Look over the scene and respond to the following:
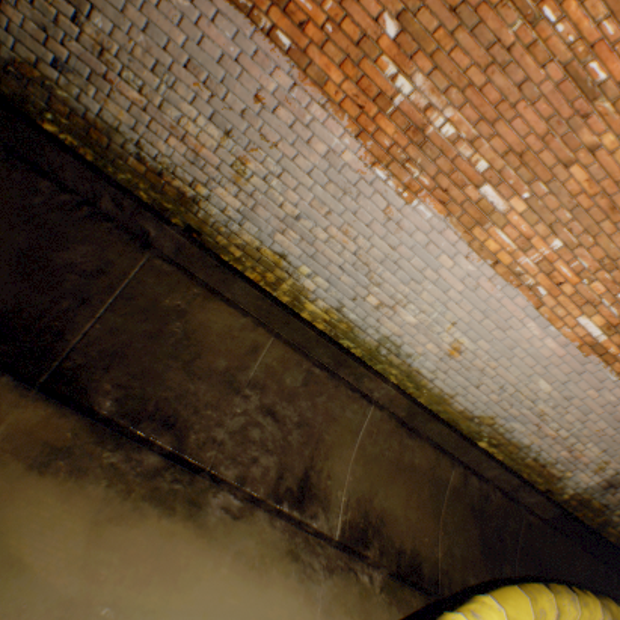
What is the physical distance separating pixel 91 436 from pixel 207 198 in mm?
1959

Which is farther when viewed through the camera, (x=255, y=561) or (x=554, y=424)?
(x=554, y=424)

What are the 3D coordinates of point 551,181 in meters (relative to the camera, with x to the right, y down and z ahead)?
(1.80, -0.95, 3.38)

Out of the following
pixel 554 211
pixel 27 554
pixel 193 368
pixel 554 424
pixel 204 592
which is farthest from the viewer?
pixel 554 424

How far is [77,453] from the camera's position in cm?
334

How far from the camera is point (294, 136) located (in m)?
3.62

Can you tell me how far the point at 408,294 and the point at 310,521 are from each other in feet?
6.81

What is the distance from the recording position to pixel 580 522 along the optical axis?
5676mm

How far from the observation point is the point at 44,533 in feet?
9.70

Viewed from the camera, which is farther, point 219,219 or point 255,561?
point 219,219

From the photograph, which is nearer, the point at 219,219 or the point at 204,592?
the point at 204,592

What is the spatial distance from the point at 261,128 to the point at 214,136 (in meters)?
0.37

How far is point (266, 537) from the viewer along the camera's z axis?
3.77 m

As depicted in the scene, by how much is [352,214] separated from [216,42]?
150cm

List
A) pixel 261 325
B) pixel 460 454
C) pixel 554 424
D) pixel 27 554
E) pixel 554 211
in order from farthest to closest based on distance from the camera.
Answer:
pixel 460 454
pixel 554 424
pixel 261 325
pixel 554 211
pixel 27 554

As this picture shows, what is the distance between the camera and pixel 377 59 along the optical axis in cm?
319

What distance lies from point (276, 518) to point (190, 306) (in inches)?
73.8

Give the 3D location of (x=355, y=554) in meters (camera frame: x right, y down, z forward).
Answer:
(0.41, 2.11, 4.12)

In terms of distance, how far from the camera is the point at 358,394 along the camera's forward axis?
480cm

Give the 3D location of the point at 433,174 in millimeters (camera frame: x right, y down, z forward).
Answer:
(952, -1027, 3571)

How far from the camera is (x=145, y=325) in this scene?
13.2 feet

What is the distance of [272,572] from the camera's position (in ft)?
11.9

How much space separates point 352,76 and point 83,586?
3.54m
